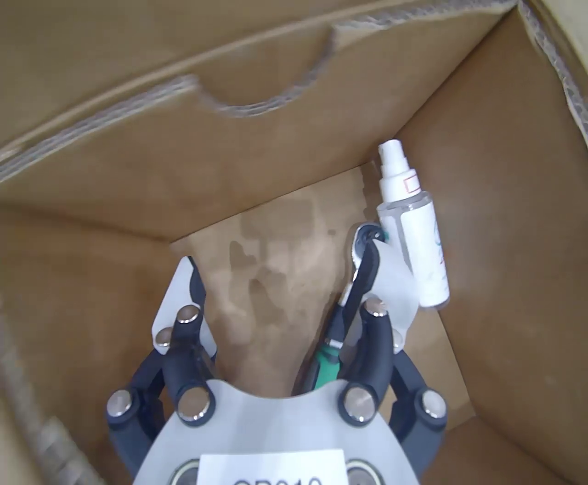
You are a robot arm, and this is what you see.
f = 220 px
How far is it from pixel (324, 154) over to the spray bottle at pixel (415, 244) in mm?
Approximately 92 mm
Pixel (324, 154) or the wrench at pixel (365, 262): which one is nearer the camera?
The wrench at pixel (365, 262)
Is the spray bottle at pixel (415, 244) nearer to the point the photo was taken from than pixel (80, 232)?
No
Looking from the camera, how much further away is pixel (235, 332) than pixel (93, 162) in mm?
Approximately 131 mm
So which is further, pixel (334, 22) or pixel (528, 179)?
Pixel (528, 179)
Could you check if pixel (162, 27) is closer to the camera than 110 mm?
Yes
